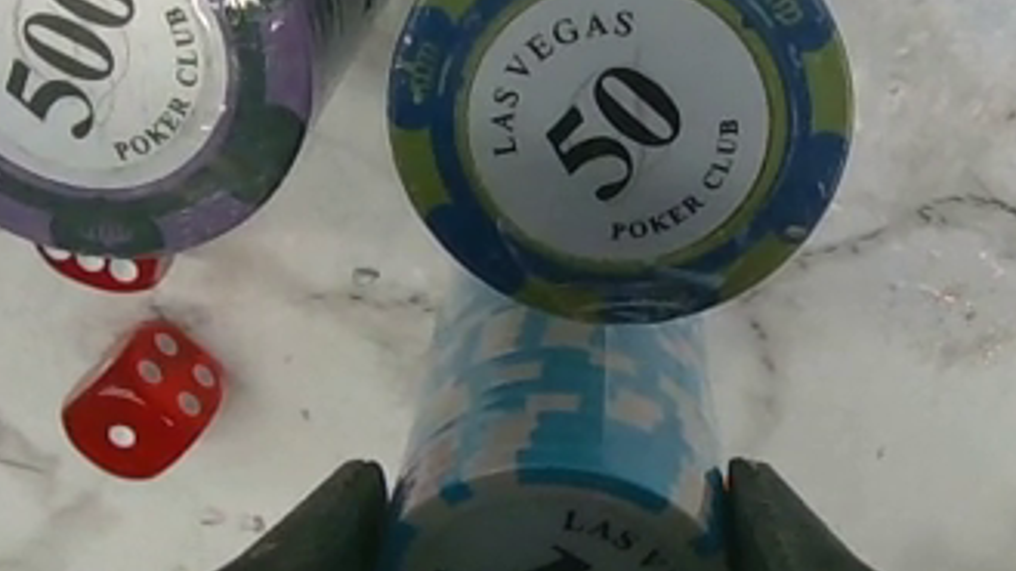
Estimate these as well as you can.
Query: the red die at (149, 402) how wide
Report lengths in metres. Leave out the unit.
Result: 0.023
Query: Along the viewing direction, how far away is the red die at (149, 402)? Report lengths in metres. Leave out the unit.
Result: 0.182
